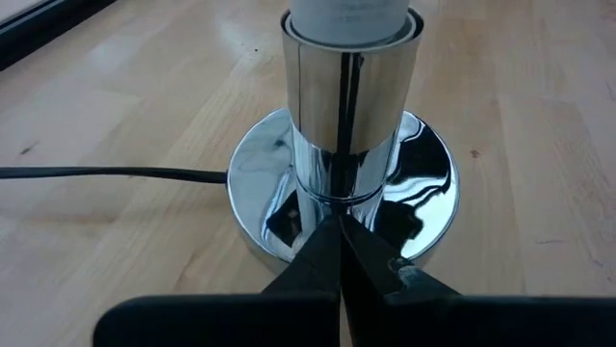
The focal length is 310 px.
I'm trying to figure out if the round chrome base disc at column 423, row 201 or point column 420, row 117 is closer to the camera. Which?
The round chrome base disc at column 423, row 201.
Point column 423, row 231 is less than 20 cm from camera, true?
yes
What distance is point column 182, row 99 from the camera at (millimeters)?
Around 187 mm.
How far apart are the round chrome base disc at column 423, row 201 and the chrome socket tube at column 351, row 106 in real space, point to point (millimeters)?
Close to 60 mm.
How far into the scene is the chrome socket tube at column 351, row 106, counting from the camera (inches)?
I'd estimate 3.2 in.
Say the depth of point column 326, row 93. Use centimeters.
Its depth is about 8.0 cm.
